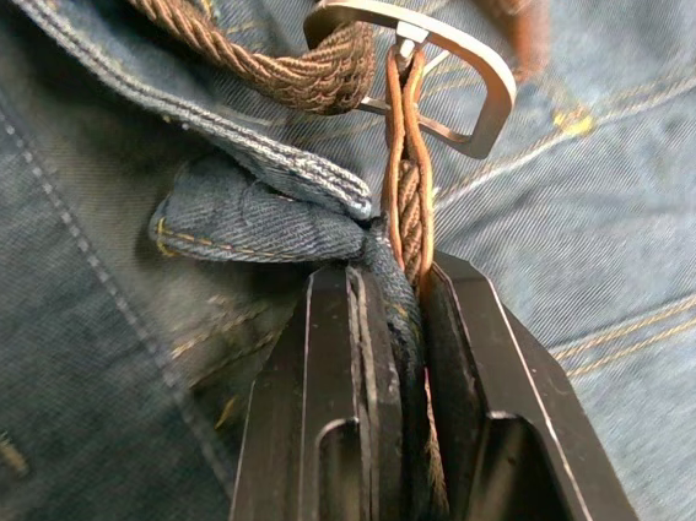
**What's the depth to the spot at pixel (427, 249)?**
approximately 8.5 cm

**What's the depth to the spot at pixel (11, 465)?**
approximately 9.0 cm

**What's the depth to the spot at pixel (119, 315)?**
approximately 10.0 cm

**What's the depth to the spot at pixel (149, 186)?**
approximately 11.1 cm

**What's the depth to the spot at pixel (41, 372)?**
approximately 9.4 cm

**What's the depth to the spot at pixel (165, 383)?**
approximately 9.8 cm

